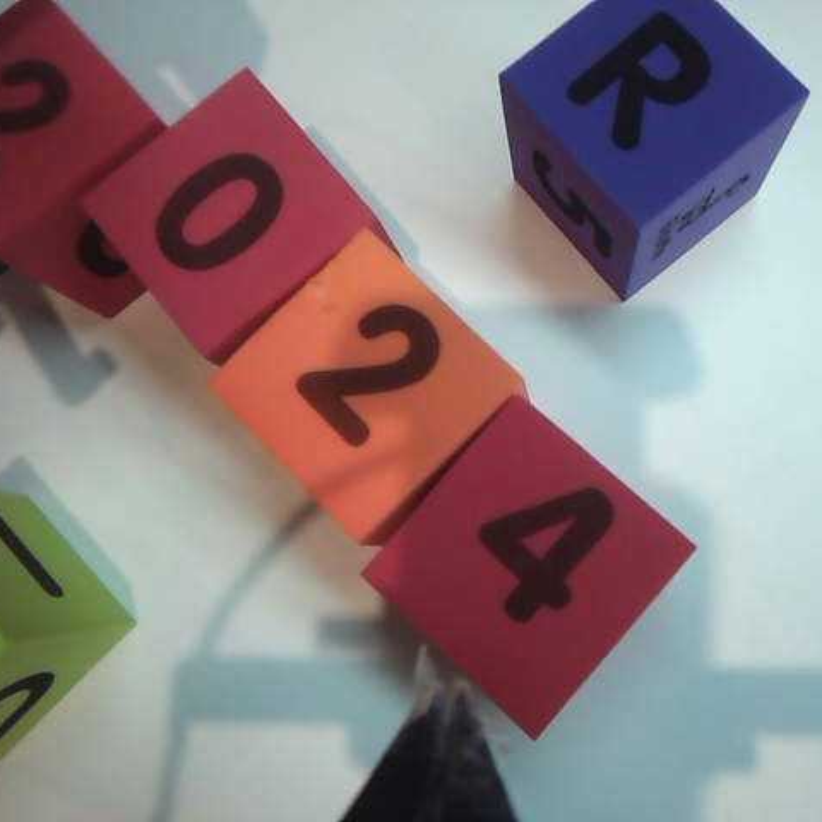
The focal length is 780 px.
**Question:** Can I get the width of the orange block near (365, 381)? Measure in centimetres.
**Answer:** 5.1 centimetres

